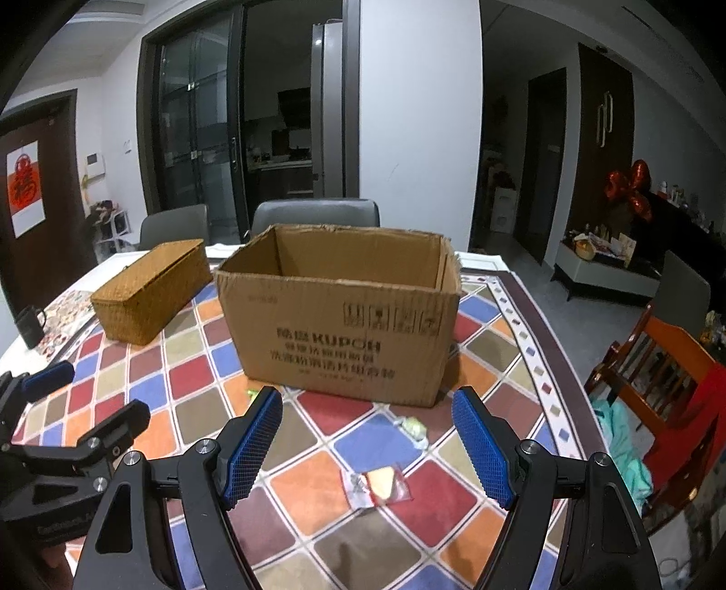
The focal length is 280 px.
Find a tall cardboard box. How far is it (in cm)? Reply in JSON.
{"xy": [351, 312], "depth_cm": 23.3}
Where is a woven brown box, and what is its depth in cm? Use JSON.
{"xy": [134, 306], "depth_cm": 33.6}
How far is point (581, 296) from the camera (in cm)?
193.1
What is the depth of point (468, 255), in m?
0.668
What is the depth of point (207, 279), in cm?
53.8
